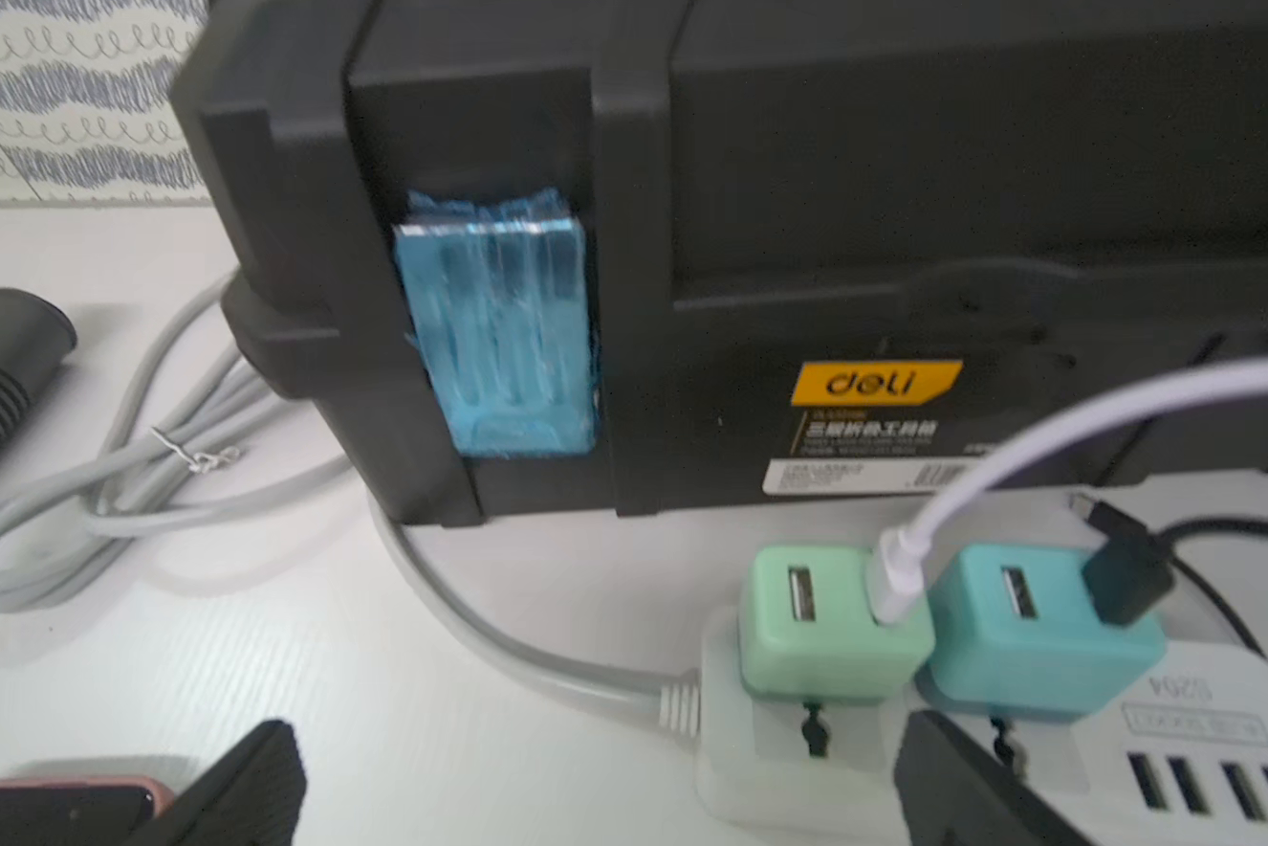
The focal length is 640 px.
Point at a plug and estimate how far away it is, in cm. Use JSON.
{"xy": [1033, 656], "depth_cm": 14.6}
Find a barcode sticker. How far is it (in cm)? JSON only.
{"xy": [797, 477], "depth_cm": 23.1}
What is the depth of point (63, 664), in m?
0.240
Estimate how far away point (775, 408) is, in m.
0.205
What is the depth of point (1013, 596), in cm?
14.9
